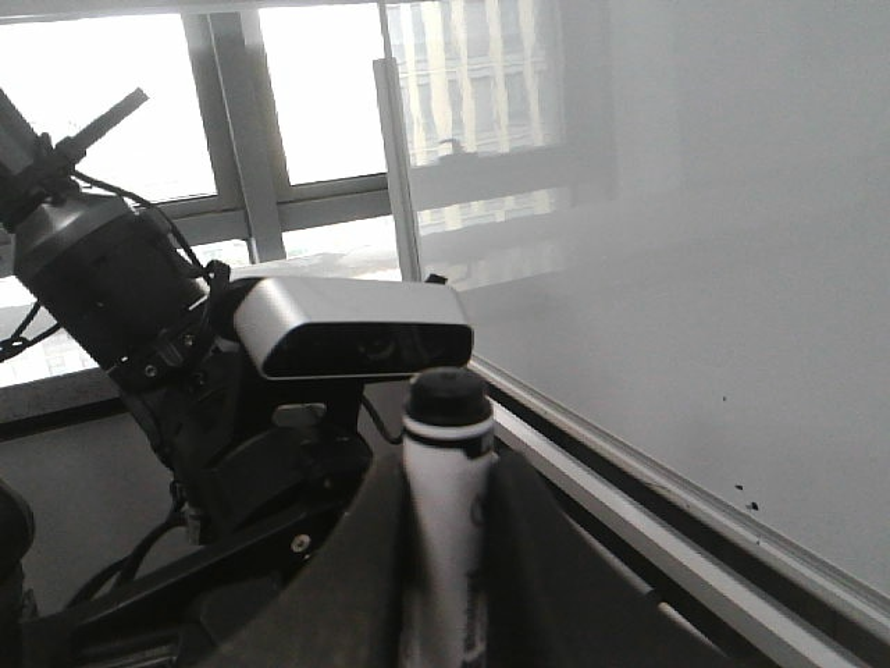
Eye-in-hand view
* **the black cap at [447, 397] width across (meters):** 0.013
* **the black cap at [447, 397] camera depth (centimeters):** 10.7
